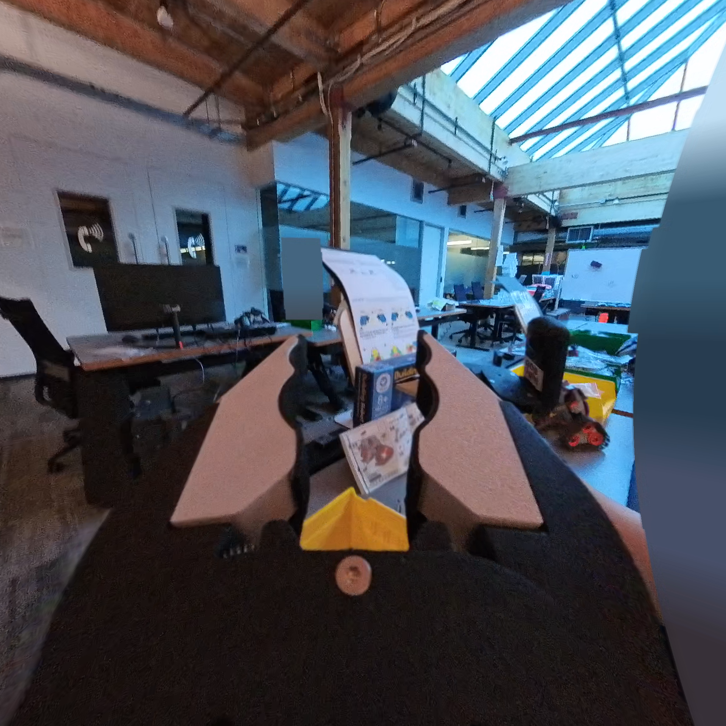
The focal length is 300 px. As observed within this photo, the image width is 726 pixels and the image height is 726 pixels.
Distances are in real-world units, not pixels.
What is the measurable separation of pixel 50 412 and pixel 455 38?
4.38 meters

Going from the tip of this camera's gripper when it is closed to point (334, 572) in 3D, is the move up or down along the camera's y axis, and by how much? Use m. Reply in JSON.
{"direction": "down", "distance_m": 0.049}

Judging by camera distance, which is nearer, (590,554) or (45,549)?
(590,554)

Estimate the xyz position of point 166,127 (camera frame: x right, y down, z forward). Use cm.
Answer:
(-238.5, -285.8, 369.9)

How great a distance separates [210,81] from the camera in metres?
3.53

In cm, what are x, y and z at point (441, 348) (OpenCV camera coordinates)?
(3.0, -0.6, 11.9)

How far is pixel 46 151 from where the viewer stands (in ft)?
9.99

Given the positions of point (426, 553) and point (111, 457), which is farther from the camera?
point (111, 457)

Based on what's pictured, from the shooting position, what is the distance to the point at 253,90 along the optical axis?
382.2 cm

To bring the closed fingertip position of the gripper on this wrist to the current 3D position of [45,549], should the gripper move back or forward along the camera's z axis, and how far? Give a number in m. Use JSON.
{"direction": "forward", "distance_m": 1.118}

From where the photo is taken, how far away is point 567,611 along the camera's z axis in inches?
1.92

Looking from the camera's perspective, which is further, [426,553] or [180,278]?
[180,278]

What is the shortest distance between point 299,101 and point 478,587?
185.09 inches

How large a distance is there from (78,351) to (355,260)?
147.1 centimetres

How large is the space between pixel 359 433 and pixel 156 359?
1.27 meters

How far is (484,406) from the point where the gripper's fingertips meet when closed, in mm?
77

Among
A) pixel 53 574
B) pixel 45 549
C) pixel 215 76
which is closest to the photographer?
pixel 53 574

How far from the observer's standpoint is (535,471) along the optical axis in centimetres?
7.1

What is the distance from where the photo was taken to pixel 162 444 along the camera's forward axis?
4.937 feet

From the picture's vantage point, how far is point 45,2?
99.19 inches

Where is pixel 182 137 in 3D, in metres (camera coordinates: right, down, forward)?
(-2.274, -2.841, 3.837)

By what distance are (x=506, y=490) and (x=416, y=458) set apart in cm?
2.0

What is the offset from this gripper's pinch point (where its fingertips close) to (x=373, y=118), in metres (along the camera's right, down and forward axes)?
(0.160, -3.603, 4.362)

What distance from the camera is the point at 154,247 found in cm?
388.0

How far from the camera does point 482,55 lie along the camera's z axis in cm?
439.8

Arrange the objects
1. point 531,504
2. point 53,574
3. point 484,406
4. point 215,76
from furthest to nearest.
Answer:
point 215,76, point 53,574, point 484,406, point 531,504

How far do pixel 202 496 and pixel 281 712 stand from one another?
4.0cm
